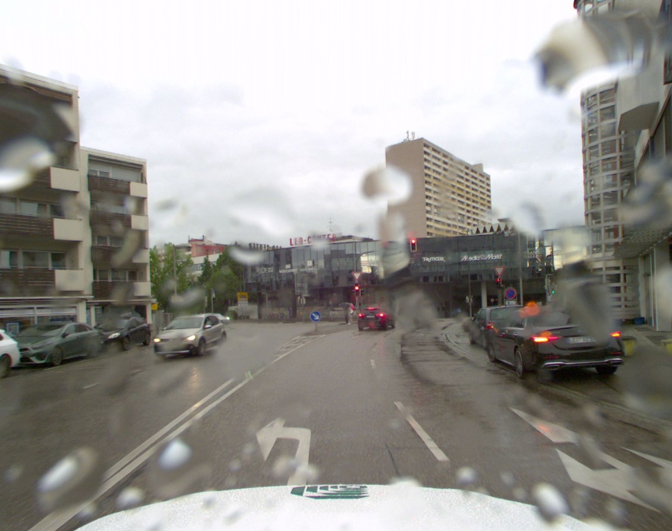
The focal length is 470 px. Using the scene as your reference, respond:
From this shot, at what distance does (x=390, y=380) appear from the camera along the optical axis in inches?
375

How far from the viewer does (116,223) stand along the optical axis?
3986cm

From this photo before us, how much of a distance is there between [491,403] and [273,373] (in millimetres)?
5500

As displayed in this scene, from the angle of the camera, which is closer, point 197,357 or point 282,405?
point 282,405

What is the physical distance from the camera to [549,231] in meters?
70.5

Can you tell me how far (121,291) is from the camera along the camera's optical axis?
37422 millimetres

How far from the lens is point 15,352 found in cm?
1322

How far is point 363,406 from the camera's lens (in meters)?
7.04

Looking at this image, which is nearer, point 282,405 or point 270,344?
point 282,405

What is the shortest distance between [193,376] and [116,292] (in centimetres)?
3184

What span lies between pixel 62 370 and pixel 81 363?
1513 millimetres

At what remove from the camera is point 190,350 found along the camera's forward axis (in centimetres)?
1618

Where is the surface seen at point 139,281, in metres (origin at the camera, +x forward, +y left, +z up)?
(40.48, 17.24, -1.45)

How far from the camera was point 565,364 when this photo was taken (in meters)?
8.61

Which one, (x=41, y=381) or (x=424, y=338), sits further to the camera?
(x=424, y=338)

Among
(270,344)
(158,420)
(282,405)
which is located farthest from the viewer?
(270,344)

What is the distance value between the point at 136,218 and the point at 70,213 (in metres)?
12.1

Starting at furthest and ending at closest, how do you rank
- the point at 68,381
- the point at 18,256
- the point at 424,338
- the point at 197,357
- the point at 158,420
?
1. the point at 18,256
2. the point at 424,338
3. the point at 197,357
4. the point at 68,381
5. the point at 158,420

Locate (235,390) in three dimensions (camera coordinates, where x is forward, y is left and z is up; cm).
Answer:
(866, 192, -236)

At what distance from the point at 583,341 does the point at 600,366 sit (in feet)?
3.87

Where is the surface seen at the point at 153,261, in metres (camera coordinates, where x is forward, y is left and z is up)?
(48.64, 19.17, 0.31)

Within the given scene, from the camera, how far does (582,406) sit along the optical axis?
22.4 ft

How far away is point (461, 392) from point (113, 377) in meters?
8.44
